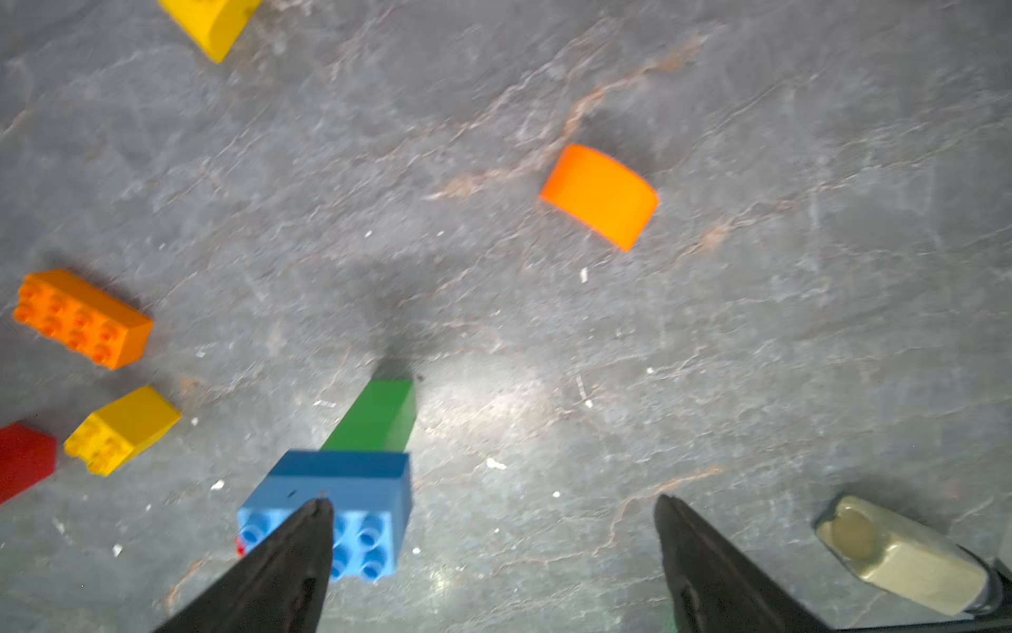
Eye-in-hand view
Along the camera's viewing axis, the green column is 20.5 centimeters out.
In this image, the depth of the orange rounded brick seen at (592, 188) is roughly 18.9 centimeters.
